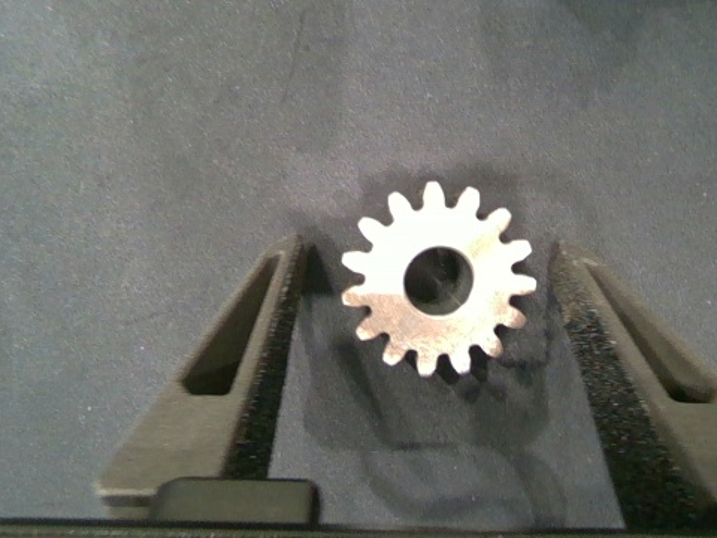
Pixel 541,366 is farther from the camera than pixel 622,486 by 4.9 cm.
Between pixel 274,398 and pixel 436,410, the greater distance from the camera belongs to pixel 436,410.
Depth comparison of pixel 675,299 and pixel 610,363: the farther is pixel 675,299.
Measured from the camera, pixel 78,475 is 14.0 cm away.
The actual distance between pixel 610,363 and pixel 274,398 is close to 6.3 cm.
